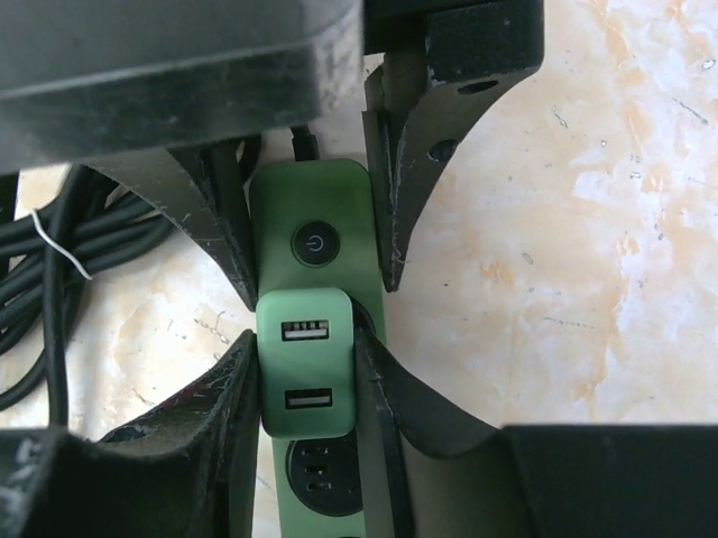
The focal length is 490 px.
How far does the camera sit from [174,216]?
0.131 m

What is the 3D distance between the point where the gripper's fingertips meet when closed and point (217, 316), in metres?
0.070

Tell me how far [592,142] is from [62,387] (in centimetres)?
24.0

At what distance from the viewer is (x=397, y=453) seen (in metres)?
0.070

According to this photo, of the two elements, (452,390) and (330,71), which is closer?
(330,71)

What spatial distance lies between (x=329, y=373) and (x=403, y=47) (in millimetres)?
79

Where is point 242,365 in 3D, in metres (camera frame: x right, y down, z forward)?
(-0.026, 0.022, 0.108)

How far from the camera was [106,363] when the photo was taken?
0.197 m

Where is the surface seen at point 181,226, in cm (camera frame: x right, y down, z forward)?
(-5.1, -1.2, 13.6)

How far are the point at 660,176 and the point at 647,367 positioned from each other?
8.2 cm

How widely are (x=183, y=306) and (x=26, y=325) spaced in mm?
63

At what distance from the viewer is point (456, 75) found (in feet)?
0.279

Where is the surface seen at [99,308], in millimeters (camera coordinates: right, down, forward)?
(-110, 17, 198)

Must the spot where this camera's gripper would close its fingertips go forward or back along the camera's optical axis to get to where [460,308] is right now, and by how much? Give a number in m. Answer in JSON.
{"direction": "forward", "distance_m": 0.059}

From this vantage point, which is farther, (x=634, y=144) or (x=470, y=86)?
(x=634, y=144)

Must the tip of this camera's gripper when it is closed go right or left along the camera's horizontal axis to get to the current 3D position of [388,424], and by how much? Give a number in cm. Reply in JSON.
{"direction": "right", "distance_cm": 1.9}

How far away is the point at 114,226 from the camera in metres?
0.188

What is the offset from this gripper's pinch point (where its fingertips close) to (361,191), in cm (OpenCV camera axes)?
(1.5, -4.9, 2.7)

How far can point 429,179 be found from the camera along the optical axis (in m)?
0.136

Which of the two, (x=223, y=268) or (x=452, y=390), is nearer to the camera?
(x=223, y=268)

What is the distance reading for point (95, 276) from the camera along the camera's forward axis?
198 millimetres

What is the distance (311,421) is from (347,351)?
2.0cm

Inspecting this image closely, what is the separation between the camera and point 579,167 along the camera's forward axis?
21.3 cm

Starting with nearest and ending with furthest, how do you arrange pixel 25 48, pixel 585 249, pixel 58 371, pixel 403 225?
1. pixel 25 48
2. pixel 403 225
3. pixel 58 371
4. pixel 585 249

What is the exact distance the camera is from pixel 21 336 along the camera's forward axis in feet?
0.621

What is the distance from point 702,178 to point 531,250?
3.18 inches

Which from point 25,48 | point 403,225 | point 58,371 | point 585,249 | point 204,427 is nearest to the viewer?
point 25,48
